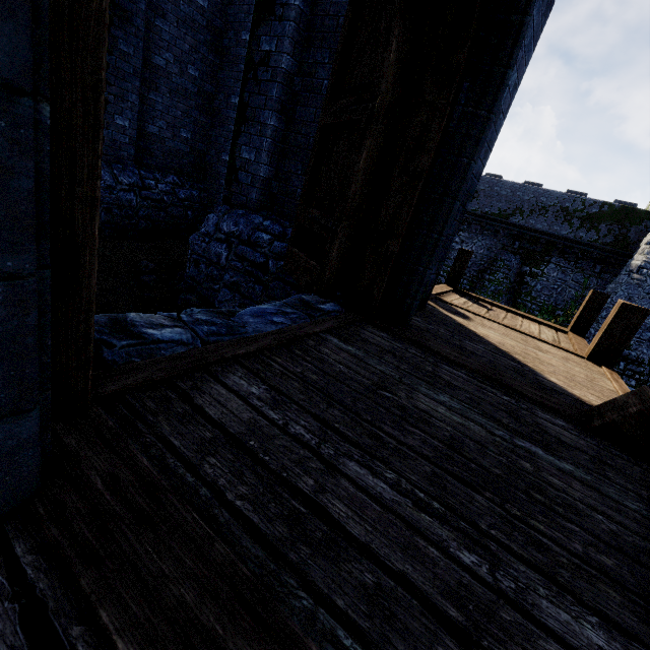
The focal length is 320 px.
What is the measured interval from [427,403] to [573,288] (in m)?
25.6

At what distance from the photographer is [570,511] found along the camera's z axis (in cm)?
164

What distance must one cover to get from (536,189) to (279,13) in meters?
23.2

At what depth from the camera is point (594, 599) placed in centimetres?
122

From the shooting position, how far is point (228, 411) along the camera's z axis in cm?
159

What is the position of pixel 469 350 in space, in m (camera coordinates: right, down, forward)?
(1.64, 0.29, 3.67)

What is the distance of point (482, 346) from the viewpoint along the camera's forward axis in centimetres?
399

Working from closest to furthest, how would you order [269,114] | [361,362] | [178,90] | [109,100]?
[361,362] < [269,114] < [109,100] < [178,90]

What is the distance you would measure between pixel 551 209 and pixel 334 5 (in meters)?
22.9

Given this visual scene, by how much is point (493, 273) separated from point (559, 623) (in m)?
25.5

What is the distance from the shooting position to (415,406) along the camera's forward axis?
2.16m

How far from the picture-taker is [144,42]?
25.4ft

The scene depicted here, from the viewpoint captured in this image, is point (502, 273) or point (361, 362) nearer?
point (361, 362)

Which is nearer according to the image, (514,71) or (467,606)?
(467,606)

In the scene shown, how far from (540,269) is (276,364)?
2609cm

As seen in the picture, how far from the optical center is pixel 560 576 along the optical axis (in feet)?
4.17

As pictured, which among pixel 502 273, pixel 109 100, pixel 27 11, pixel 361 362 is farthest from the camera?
pixel 502 273

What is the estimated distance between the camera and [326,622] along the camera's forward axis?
0.91m

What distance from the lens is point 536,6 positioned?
330 centimetres

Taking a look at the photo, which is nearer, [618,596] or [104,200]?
[618,596]

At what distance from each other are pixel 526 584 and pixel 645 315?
5170 millimetres

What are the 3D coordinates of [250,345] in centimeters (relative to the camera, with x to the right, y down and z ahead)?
(-51, 14, 220)

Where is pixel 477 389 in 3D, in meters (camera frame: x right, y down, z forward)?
(1.28, 0.54, 2.73)
